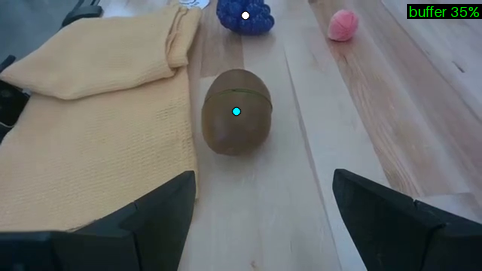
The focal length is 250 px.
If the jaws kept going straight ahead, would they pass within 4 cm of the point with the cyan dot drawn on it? yes
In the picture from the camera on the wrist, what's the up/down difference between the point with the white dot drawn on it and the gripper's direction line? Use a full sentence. On the wrist cam picture, the point with the white dot drawn on it is away from where the fingers aim, vertically, by 8.5 cm up.
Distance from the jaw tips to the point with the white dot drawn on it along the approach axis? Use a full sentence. The approach-axis offset between the TCP and the point with the white dot drawn on it is 18.6 cm.
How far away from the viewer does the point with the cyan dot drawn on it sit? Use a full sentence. The depth of the point with the cyan dot drawn on it is 16.0 cm.
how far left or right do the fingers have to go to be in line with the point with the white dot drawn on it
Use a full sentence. For the fingers to line up with the point with the white dot drawn on it, the hand should shift 0.8 cm left.
